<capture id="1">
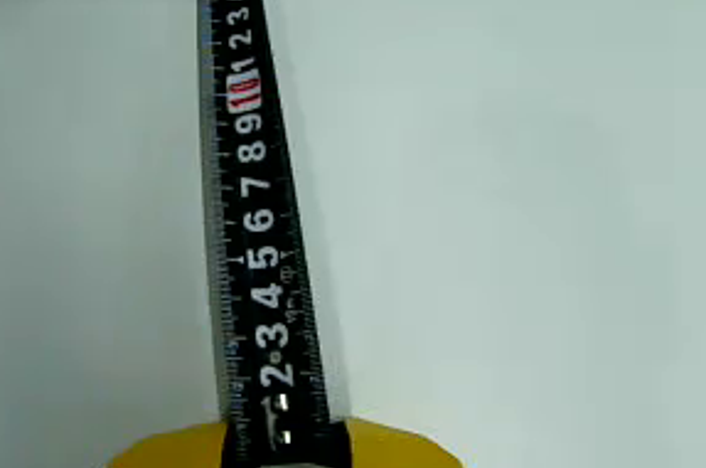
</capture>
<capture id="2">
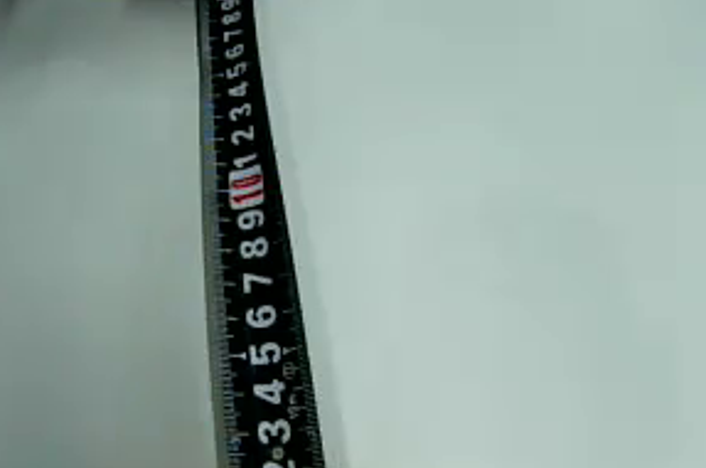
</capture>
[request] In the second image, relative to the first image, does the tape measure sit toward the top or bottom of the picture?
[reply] Bottom
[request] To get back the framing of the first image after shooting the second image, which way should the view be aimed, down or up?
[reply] Down
